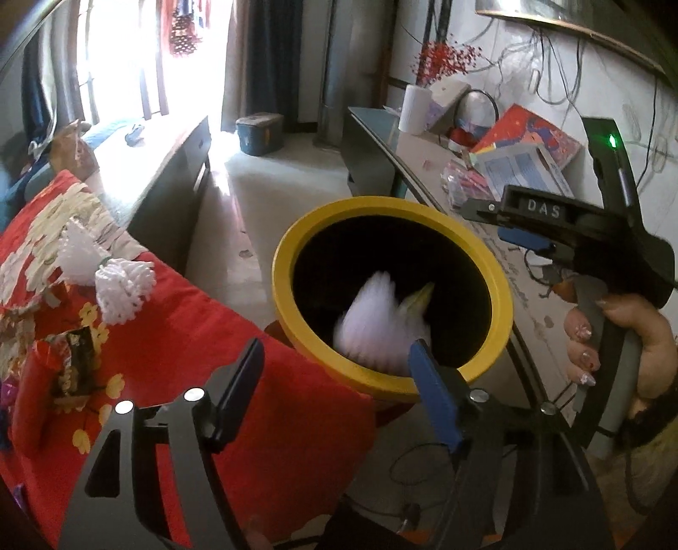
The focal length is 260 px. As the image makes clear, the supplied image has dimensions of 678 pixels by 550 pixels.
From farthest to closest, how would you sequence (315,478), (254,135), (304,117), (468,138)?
(304,117) → (254,135) → (468,138) → (315,478)

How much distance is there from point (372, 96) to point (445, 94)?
0.834 metres

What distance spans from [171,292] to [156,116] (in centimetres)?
251.6

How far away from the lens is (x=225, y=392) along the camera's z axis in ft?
0.242

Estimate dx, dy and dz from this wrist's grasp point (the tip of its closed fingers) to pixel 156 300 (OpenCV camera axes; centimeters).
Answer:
(-12.0, -2.0, 1.3)

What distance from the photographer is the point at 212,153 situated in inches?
61.90

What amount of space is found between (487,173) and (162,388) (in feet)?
2.325

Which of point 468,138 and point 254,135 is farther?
point 254,135

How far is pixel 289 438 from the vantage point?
0.336ft

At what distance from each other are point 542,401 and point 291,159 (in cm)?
169.7

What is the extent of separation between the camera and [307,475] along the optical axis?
0.304 ft

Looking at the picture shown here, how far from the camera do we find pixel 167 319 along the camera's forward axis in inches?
5.35

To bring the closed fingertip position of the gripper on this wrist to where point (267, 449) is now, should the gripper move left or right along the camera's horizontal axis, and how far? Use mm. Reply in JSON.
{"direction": "left", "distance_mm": 32}

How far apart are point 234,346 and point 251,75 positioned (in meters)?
1.967

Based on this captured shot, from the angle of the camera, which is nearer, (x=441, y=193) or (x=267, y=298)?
(x=441, y=193)

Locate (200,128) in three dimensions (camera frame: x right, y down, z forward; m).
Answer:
(-0.685, -0.745, 1.013)

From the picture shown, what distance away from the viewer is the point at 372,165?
0.856 meters

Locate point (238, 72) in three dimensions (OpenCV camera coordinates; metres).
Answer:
(-0.692, -1.435, 1.301)

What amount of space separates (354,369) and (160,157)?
35.46 inches

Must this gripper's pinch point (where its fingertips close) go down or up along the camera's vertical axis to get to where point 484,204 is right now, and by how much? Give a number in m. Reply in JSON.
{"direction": "up", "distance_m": 0.090}

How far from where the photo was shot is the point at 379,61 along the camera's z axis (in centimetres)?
126.4

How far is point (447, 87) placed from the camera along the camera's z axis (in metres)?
0.801

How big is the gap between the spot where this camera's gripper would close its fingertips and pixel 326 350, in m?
0.077

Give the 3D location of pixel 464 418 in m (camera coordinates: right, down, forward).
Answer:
(0.038, 0.043, 0.064)

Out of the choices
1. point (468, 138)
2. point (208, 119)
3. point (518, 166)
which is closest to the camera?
point (518, 166)

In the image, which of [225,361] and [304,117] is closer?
[225,361]

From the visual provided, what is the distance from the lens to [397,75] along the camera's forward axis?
49.91 inches
